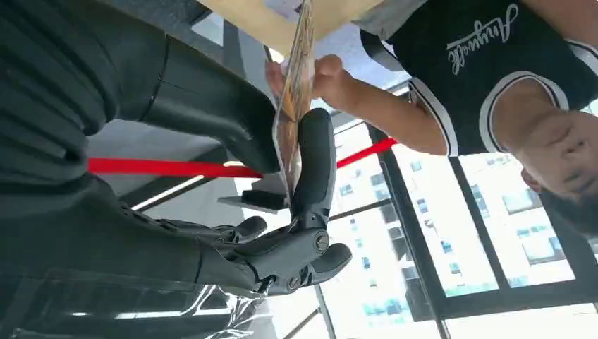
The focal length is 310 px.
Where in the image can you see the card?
(294,92)

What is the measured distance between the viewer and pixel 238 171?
121.0 centimetres

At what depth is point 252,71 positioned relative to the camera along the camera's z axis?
59.02 inches
